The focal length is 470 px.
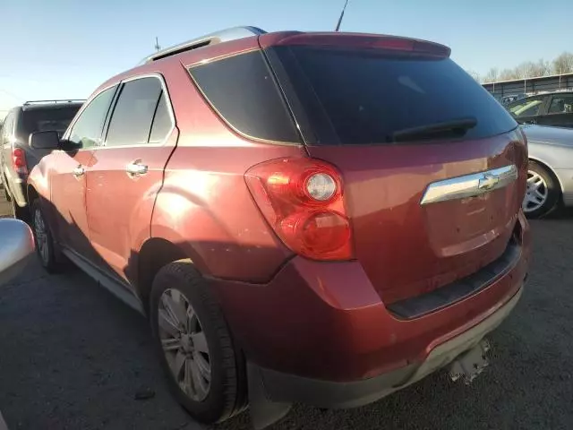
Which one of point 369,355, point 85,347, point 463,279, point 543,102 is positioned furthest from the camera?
point 543,102

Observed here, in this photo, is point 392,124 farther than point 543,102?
No

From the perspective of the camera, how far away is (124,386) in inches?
103

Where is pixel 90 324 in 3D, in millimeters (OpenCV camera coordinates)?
(-1420, 796, 3412)

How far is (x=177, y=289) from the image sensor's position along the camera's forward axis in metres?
2.16

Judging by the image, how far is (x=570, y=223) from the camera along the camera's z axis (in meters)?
5.48

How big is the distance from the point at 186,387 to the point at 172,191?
97 cm

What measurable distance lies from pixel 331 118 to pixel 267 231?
502 millimetres

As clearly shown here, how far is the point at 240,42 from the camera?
212cm

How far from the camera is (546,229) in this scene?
17.3ft

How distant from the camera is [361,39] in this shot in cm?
212

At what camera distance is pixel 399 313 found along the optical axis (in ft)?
5.69

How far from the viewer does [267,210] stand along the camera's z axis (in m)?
1.71

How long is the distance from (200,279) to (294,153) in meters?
0.71

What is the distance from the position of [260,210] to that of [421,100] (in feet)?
3.09

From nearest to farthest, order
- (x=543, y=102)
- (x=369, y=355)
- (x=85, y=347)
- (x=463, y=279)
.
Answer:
(x=369, y=355)
(x=463, y=279)
(x=85, y=347)
(x=543, y=102)

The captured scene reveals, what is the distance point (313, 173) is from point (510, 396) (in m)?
1.66

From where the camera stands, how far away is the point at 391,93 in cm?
205

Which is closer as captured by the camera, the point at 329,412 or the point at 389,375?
the point at 389,375

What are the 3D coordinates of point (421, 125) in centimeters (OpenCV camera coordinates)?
(56, -37, 196)

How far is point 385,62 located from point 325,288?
114 cm

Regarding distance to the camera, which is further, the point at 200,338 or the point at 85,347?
the point at 85,347

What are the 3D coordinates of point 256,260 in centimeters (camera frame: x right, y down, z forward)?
(-11, 17, 173)
